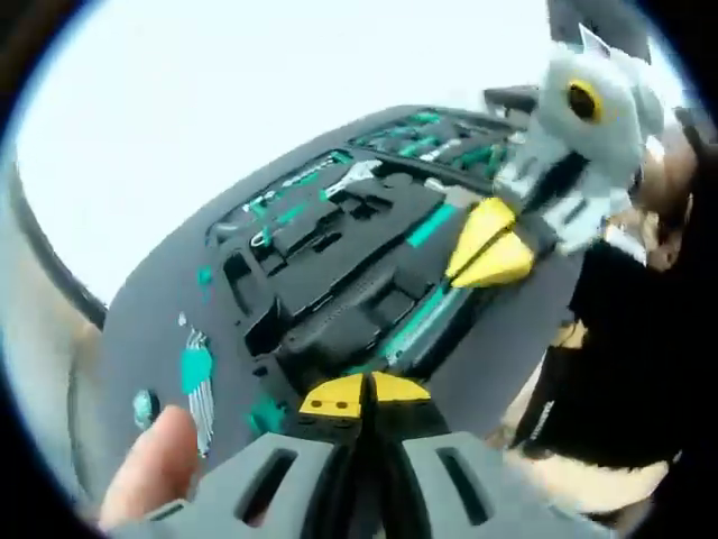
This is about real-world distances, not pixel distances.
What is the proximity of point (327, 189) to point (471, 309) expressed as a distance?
23.5cm

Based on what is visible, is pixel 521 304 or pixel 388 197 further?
pixel 388 197

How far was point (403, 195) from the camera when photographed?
0.247 meters

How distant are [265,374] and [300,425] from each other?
0.314 feet

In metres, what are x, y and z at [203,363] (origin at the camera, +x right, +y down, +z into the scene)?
(-0.169, 0.100, 0.196)

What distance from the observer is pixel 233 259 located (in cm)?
24.7

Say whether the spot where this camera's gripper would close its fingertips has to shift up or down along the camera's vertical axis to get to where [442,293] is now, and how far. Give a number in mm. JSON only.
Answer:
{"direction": "up", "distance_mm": 34}

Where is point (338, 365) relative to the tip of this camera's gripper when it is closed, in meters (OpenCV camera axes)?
(-0.013, 0.010, 0.017)

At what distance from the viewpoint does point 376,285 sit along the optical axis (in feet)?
0.585

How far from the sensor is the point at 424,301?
15.7cm

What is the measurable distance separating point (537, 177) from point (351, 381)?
15.6 centimetres

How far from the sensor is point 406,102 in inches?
29.54

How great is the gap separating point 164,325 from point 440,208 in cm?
38.7

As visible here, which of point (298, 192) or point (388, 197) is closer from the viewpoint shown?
point (388, 197)

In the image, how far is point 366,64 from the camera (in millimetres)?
570

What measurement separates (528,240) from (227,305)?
9.59 inches

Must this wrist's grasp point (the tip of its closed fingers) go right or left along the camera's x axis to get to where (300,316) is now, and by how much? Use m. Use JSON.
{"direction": "left", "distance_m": 0.046}

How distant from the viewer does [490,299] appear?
0.489 ft

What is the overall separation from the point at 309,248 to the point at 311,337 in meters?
0.099

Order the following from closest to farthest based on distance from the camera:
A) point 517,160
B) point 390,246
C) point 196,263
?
point 517,160, point 390,246, point 196,263

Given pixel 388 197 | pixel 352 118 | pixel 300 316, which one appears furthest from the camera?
pixel 352 118

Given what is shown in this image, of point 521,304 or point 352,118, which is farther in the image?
point 352,118

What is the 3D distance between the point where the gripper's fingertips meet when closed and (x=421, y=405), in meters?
0.052

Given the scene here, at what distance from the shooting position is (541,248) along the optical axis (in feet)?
0.338

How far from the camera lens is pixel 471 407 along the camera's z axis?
0.112 meters

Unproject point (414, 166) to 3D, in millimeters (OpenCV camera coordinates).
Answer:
(67, -134, 286)

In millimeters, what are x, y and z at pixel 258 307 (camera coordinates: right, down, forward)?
(-90, 33, 189)
